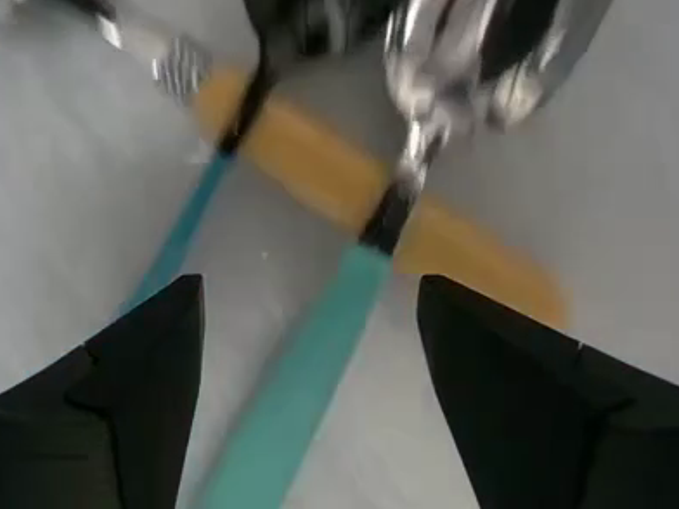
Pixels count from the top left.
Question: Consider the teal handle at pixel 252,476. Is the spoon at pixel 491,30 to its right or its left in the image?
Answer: right

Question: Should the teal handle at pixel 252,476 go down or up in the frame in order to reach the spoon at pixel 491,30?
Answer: up

